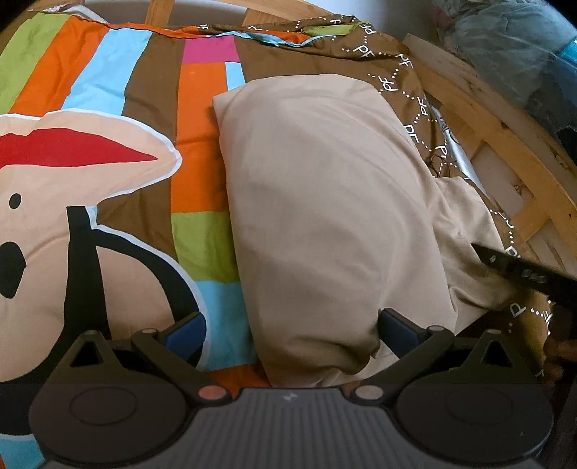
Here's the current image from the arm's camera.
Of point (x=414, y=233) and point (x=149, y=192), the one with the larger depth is point (x=149, y=192).
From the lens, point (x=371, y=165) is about 0.174 metres away.
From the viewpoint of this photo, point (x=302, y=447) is 0.043 metres away.
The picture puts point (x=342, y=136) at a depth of 0.180 metres.
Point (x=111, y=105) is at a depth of 0.219 metres.
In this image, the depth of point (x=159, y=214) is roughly 0.196 metres.
